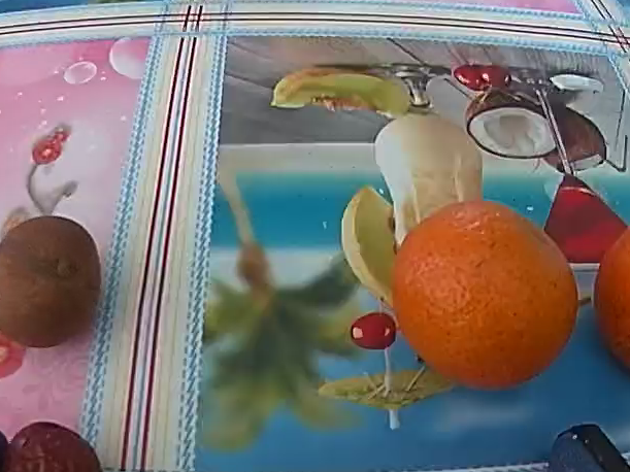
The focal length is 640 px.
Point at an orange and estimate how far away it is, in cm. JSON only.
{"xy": [483, 288], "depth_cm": 10.1}
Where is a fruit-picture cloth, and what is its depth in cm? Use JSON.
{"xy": [236, 65], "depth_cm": 17.3}
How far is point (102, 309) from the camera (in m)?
0.129
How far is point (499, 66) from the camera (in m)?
0.176
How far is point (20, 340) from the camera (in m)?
0.116
